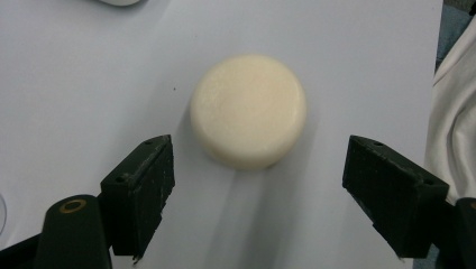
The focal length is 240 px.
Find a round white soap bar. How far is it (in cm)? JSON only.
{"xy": [248, 103], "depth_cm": 13.1}
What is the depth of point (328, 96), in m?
0.174
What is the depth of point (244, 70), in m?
0.137
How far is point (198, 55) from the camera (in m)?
0.185
